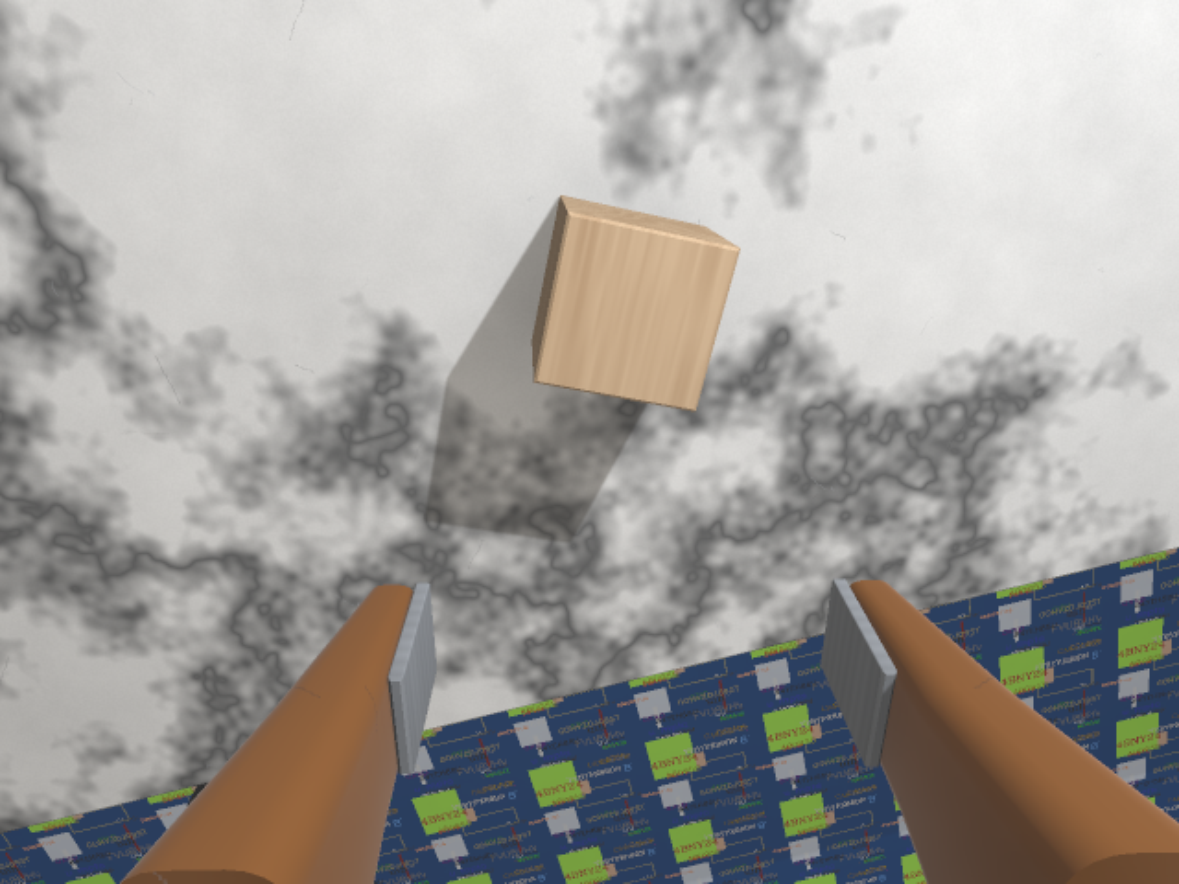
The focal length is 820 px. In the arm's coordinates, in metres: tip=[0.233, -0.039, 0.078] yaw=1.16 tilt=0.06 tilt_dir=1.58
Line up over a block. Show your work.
Block: at (630, 304)
Going straight down, the gripper lands at: (575, 366)
Gap right in the picture ≈ 0.012 m
Gap up in the picture ≈ 0.031 m
Picture right, in the arm's axes = (cos(yaw), sin(yaw)) = (cos(1.16), sin(1.16)) = (0.399, 0.917)
Picture up, in the arm's axes = (-sin(yaw), cos(yaw)) = (-0.917, 0.399)
Move = gap right × picture right + gap up × picture up = 0.012 × (0.399, 0.917) + 0.031 × (-0.917, 0.399) = (-0.024, 0.023) m
Goal = tip + move = (0.233, -0.039) + (-0.024, 0.023) = (0.209, -0.016) m
Distance to move = √((-0.024)² + 0.023²) = 0.033 m
Lined up to begin with (within 0.02 m)? 0.033 ≥ 0.02, so no
